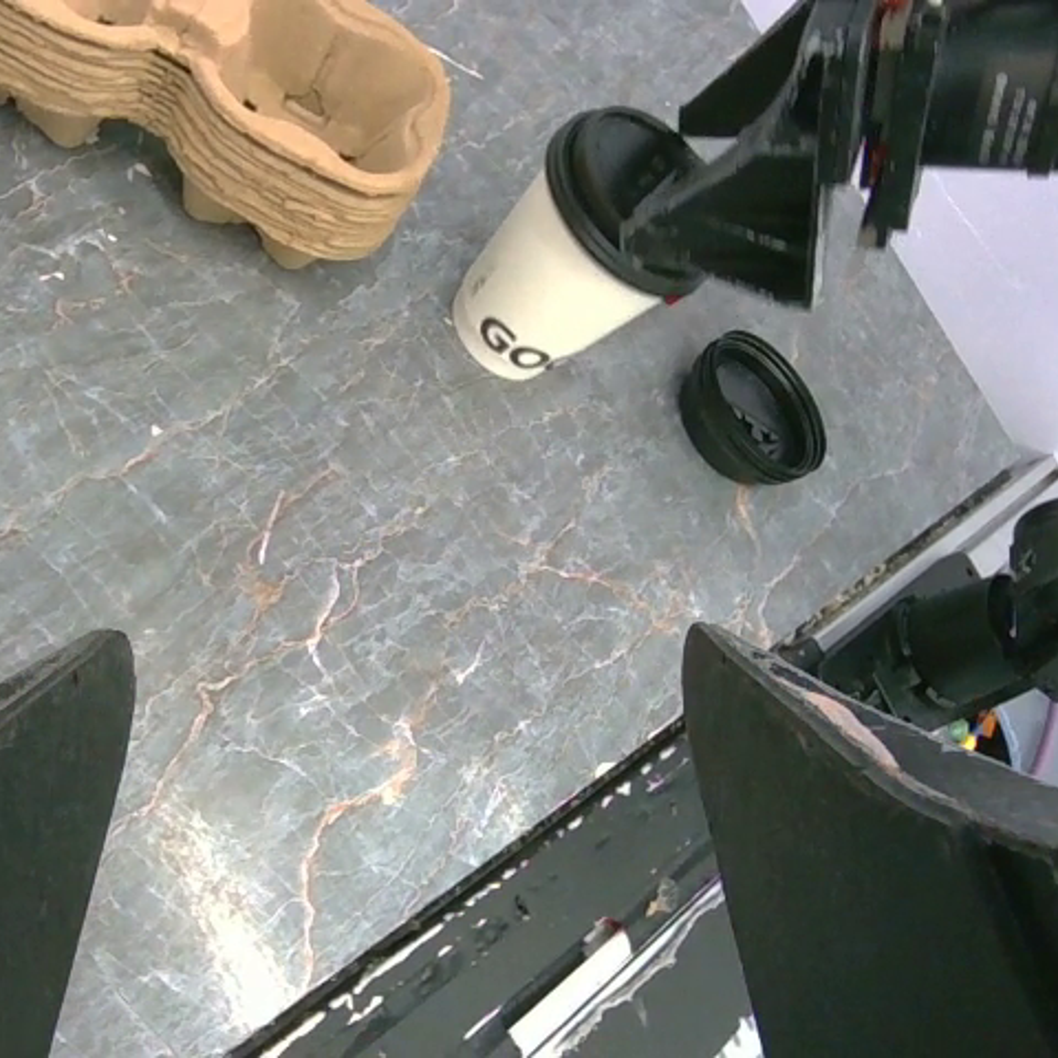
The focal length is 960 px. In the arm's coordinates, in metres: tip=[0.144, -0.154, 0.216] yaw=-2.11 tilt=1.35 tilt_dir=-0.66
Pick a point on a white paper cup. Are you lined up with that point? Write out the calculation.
White paper cup: at (554, 287)
Where the gripper would land if it went straight down: (109, 824)
Gap right in the picture ≈ 0.146 m
Gap up in the picture ≈ 0.226 m
Picture right, in the arm's axes = (cos(yaw), sin(yaw)) = (cos(-2.11), sin(-2.11)) = (-0.513, -0.858)
Picture up, in the arm's axes = (-sin(yaw), cos(yaw)) = (0.858, -0.513)
Move = gap right × picture right + gap up × picture up = 0.146 × (-0.513, -0.858) + 0.226 × (0.858, -0.513) = (0.119, -0.241) m
Target = tip + move = (0.144, -0.154) + (0.119, -0.241) = (0.263, -0.395) m
Length of the move = √(0.119² + (-0.241)²) = 0.269 m
Lined up (within 0.02 m)? 0.269 ≥ 0.02, so no
